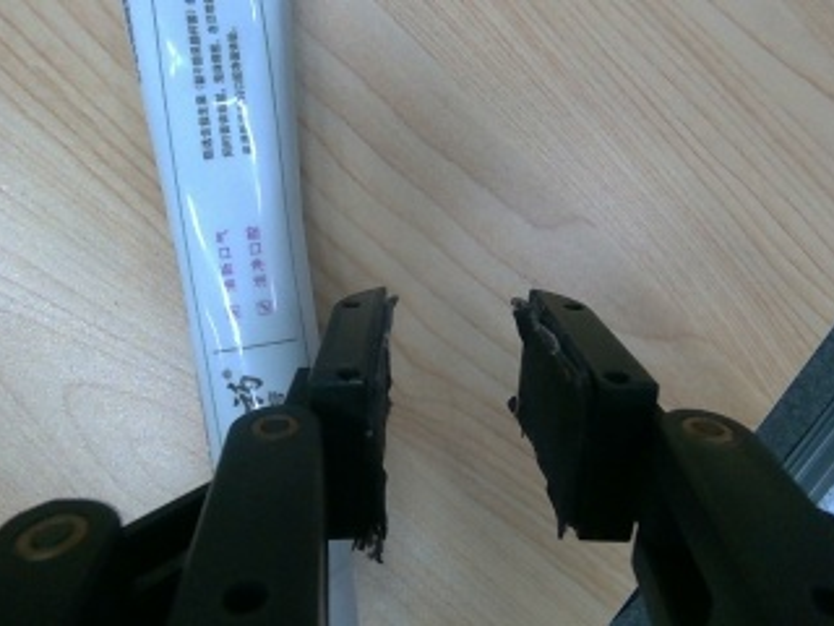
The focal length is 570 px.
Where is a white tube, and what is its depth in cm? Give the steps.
Position in the image: (212, 45)
Edges: (173, 231), (298, 207)
Span in the image = sqrt((298 - 173)**2 + (231 - 207)**2) = 127 px
True span ~ 2.9 cm
Distance from the camera = focal length * true span / span in the image = 570 * 2.9 / 127 = 13.0 cm
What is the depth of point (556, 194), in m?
0.168
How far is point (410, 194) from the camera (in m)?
0.159
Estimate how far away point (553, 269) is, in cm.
16.9
